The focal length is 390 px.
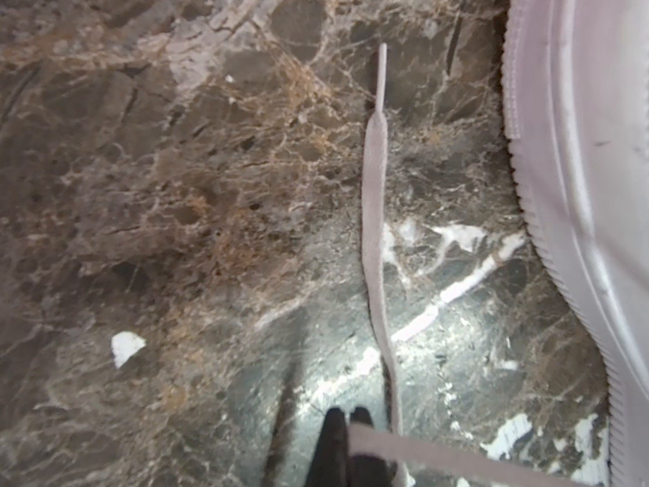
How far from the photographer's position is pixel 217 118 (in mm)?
111

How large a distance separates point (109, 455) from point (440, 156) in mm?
137

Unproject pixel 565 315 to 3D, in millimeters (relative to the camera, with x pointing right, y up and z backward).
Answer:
(96, -26, -155)

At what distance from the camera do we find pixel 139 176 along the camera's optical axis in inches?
4.39

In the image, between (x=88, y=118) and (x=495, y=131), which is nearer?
(x=88, y=118)

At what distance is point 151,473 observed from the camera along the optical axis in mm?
136

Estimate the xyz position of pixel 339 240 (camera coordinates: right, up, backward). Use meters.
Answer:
(0.005, 0.001, -0.128)

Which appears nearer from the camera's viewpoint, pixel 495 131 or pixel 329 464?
pixel 329 464

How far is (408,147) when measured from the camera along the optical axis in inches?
4.90

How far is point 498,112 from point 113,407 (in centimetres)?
15.2

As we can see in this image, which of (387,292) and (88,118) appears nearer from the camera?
(88,118)

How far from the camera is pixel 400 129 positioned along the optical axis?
12.2 cm

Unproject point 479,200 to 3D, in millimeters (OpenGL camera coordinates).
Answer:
(54, 15, -134)

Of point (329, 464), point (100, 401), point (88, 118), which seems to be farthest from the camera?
point (100, 401)

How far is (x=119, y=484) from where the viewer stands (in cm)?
13.5

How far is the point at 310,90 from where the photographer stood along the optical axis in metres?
0.114

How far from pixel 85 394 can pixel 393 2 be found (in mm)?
144

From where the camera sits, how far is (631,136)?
0.092 m

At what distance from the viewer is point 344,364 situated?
14.0 centimetres

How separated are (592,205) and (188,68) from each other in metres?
0.120

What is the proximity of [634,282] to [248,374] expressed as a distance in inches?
4.76

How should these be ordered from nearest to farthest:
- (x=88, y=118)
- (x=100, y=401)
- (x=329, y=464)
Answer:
(x=329, y=464) → (x=88, y=118) → (x=100, y=401)

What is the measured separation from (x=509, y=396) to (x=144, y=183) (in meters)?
0.152
